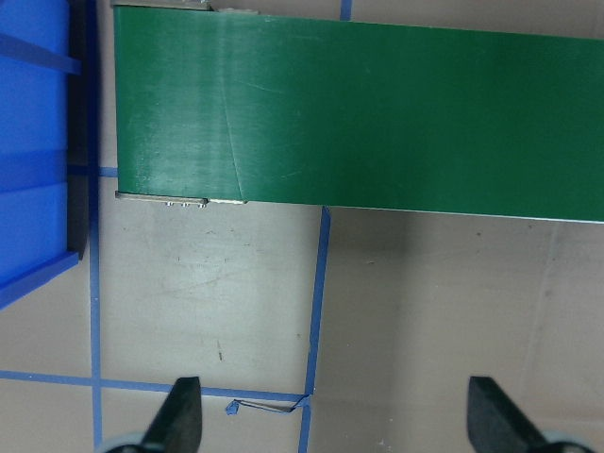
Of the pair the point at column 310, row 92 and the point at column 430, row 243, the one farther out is the point at column 430, row 243.
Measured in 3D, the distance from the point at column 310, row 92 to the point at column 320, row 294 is 0.21 m.
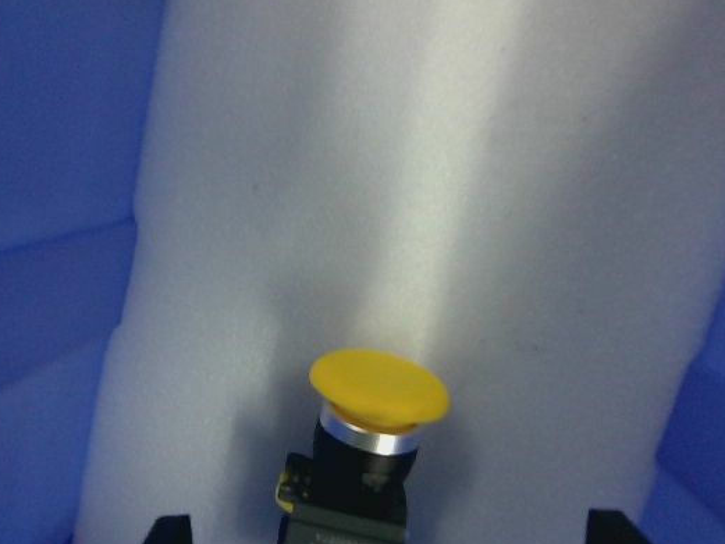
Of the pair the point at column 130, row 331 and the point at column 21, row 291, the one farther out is the point at column 130, row 331.
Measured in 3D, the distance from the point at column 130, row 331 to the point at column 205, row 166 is 0.06 m.
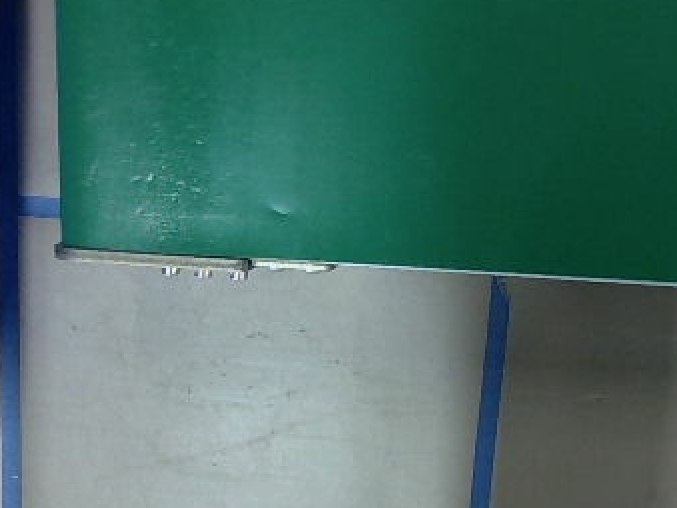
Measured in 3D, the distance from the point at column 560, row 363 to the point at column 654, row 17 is 0.17 m.
